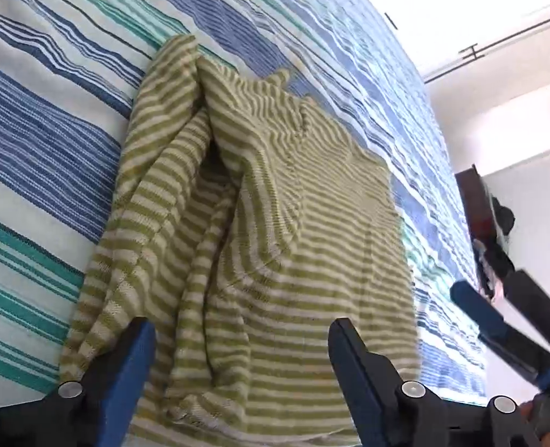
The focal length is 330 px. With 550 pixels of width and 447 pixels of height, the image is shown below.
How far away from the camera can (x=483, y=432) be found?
57 mm

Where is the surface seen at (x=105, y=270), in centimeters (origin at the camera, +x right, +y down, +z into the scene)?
(-5.8, 1.6, 10.3)

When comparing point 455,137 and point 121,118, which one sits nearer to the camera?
point 121,118

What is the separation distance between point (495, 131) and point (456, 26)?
3.574ft

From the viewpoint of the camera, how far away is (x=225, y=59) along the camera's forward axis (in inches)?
8.30

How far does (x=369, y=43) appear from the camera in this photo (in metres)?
0.685

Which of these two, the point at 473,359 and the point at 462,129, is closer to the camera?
the point at 473,359

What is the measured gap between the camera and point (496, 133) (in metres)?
2.393

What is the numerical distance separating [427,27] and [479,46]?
28.27 inches

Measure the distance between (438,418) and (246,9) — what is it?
329 mm

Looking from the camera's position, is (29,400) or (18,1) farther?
(18,1)

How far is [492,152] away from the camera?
233.1 centimetres

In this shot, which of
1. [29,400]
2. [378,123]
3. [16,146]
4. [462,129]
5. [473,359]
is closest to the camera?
[29,400]

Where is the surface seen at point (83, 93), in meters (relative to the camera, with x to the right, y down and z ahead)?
(-0.081, -0.058, 0.119)

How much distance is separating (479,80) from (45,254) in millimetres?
3257

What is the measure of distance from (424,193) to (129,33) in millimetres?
472

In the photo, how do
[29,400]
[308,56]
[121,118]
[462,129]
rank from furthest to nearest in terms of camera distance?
1. [462,129]
2. [308,56]
3. [121,118]
4. [29,400]

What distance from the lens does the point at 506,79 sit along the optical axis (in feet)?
7.471

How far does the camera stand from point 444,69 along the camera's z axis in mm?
2366

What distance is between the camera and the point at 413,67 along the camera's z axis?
4.830 ft

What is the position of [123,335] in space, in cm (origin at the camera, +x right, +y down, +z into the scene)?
(-4.4, 3.3, 8.6)

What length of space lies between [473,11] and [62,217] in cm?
257.2

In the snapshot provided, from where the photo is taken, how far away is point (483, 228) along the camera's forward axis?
5.860 feet
